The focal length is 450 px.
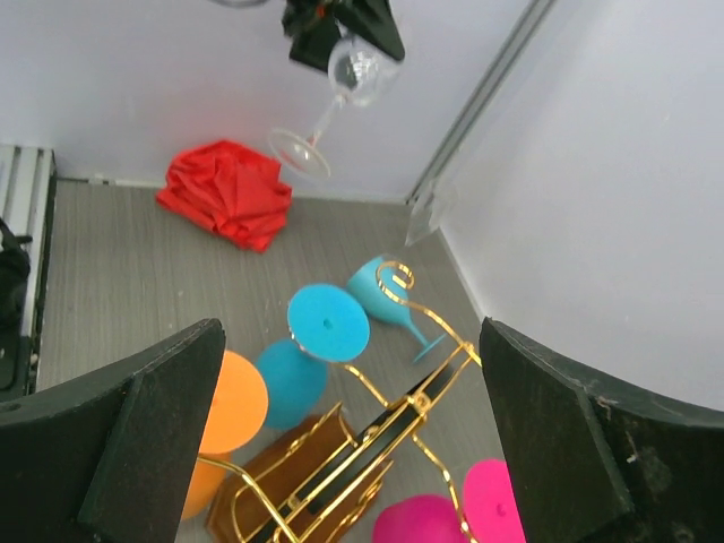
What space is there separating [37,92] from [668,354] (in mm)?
955

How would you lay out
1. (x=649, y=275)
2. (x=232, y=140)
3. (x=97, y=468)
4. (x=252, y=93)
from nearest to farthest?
(x=97, y=468) → (x=649, y=275) → (x=252, y=93) → (x=232, y=140)

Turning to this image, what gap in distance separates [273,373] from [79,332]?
310mm

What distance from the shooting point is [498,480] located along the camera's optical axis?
35.8 cm

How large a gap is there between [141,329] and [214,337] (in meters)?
0.525

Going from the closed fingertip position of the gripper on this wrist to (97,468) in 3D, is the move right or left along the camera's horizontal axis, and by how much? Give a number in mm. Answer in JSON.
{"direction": "left", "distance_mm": 44}

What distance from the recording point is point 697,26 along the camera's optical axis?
0.553 m

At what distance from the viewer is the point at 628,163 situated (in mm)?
628

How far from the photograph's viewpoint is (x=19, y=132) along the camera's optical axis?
2.236 feet

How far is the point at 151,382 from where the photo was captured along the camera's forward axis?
9.8cm

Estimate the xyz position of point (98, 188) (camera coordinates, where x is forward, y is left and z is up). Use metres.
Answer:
(0.713, 0.416, 0.143)

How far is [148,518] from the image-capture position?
0.321 feet

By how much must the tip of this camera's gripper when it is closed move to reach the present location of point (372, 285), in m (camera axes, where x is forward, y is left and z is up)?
(0.543, -0.028, 0.004)

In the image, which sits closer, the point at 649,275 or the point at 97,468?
the point at 97,468

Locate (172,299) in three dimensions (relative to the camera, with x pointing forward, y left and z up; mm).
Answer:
(645, 267, -33)

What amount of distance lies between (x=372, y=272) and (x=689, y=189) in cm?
43.5

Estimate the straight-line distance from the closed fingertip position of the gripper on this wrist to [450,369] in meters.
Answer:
0.281

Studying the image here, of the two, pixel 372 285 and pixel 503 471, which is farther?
pixel 372 285

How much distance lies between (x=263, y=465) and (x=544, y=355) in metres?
0.511

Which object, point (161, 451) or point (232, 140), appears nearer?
point (161, 451)

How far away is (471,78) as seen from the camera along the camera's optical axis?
833 mm

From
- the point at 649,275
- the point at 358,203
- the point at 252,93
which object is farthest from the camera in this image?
the point at 358,203

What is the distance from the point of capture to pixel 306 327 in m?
0.371

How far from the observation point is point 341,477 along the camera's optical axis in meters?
0.312

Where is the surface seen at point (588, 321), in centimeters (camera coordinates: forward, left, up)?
(68.3, -36.0, -7.0)

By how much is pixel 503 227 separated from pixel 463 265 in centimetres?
13.1

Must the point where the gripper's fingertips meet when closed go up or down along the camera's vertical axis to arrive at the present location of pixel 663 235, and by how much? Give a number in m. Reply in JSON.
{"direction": "up", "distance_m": 0.072}
